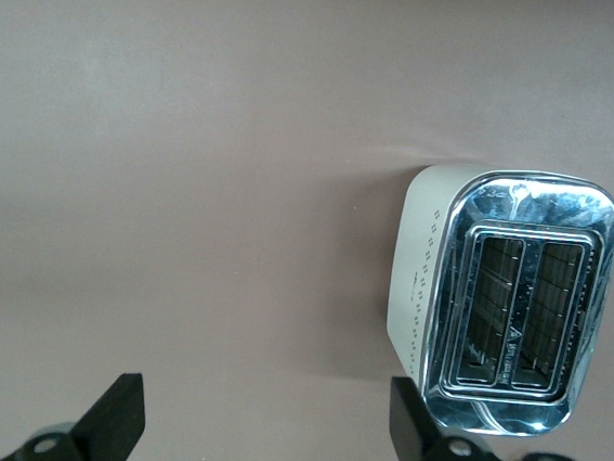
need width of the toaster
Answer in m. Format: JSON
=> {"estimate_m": 0.21}
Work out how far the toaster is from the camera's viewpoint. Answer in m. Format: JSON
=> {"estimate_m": 0.37}
